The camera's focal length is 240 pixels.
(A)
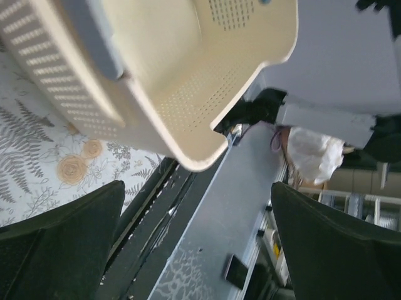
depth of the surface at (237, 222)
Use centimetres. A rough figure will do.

It's 74 cm away.

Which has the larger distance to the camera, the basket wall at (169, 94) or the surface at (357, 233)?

It would be the basket wall at (169, 94).

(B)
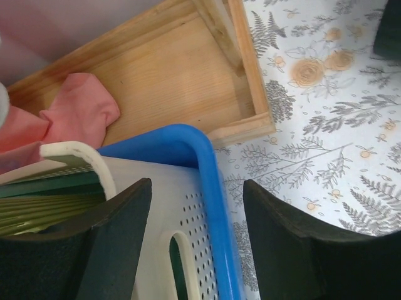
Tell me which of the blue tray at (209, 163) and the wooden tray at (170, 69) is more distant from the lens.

The wooden tray.

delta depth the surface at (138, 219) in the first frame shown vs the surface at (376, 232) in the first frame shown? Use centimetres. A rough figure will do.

Looks like 36 cm.

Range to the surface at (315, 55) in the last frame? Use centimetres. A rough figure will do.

Estimated at 32 cm.

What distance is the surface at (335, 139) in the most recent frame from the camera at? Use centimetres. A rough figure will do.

Maybe 30 cm.

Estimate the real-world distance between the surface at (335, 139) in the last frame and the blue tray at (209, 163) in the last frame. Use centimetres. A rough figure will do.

Straight line: 18 cm.

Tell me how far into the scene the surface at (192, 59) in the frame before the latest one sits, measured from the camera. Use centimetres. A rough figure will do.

It's about 48 cm away.

